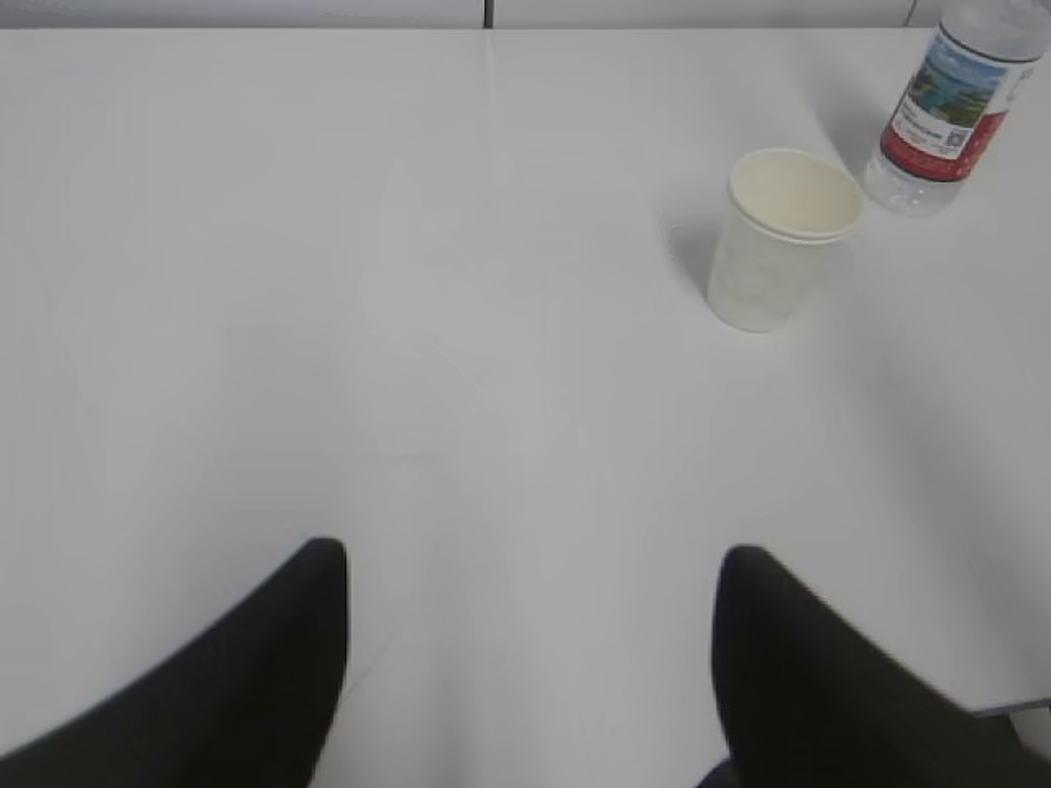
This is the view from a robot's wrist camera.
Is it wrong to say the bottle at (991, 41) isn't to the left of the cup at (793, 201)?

no

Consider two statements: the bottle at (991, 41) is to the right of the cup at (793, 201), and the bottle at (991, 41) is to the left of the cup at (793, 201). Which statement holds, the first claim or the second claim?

the first claim

